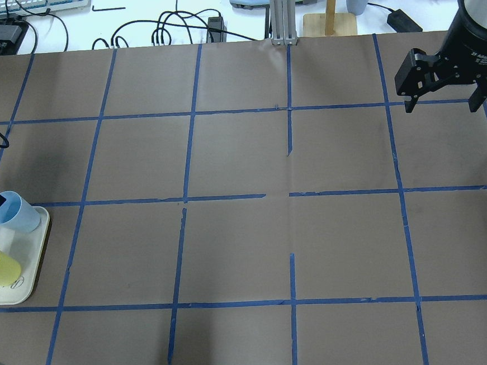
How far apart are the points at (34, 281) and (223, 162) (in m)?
0.476
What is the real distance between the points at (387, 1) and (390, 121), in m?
0.515
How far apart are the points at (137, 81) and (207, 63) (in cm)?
19.4
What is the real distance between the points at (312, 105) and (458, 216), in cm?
43.3
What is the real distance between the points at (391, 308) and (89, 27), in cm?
123.1
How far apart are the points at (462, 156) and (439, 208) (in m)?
0.148
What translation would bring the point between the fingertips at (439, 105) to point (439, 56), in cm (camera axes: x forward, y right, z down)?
-9.0, -3.7, -3.8
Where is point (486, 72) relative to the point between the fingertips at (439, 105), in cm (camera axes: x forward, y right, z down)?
-12.3, 0.3, -0.7
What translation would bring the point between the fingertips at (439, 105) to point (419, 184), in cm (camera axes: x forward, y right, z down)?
31.3, 8.1, 9.9
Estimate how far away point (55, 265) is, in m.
0.844
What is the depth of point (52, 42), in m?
1.231
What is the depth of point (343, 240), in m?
0.833
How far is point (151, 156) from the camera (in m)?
0.949
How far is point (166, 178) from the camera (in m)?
0.917
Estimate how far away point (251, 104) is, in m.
0.993
